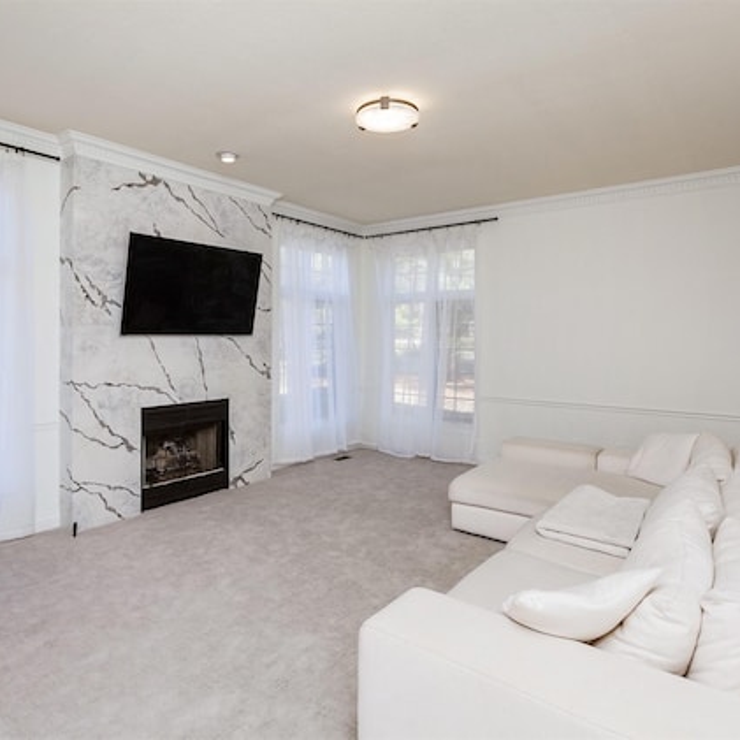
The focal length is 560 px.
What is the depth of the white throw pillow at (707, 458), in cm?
312.3
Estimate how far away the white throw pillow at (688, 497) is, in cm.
214.6
